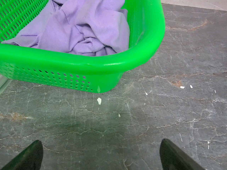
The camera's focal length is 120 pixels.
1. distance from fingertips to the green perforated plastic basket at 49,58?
76 mm
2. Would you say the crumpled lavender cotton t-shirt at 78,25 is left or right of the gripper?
left
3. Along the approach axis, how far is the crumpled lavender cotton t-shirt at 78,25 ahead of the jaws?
149 mm
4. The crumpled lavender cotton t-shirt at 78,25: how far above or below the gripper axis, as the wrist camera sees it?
up by 76 mm
